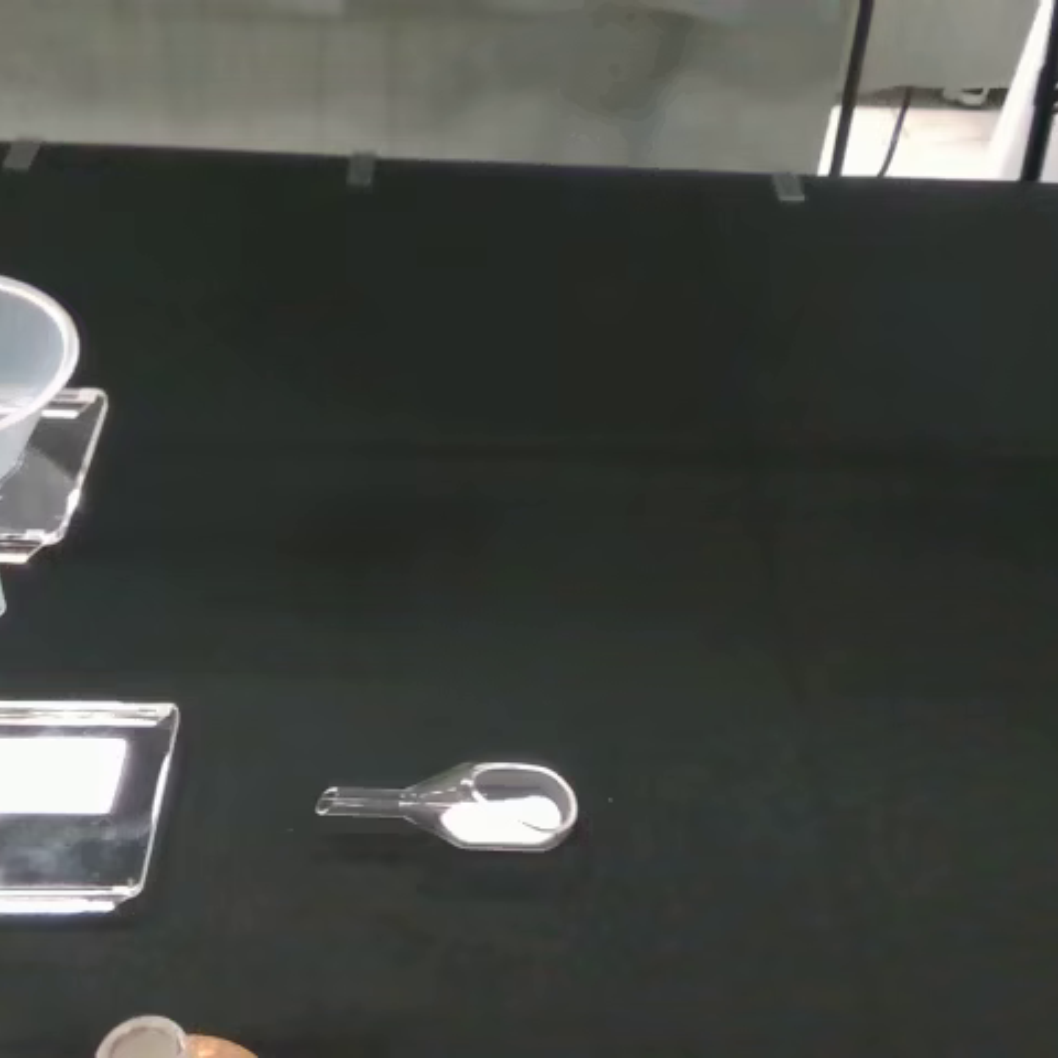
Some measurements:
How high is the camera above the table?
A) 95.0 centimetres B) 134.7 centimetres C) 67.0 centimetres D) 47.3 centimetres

D

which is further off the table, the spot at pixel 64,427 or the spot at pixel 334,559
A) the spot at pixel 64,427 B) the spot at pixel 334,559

A

